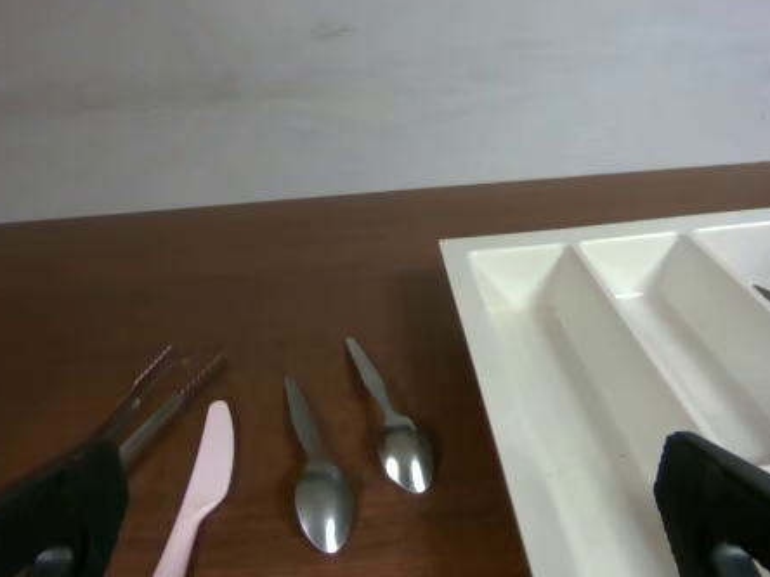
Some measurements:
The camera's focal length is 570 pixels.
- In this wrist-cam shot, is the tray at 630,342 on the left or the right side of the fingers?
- Right, no doubt.
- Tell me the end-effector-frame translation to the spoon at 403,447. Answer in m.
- It's 0.004 m to the right, 0.145 m down and 0.154 m forward in the gripper's frame.
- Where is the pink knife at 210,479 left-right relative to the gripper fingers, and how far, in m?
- It comes to 0.099 m to the left.
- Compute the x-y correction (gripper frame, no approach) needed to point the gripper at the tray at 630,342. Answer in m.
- In the gripper's own frame, pointing the fingers straight at the tray at 630,342 calls for a shift of 0.128 m to the right and 0.100 m down.
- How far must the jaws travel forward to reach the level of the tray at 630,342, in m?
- 0.186 m.
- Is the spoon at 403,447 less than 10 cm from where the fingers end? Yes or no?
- no
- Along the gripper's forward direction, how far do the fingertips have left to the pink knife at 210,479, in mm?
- About 150 mm.
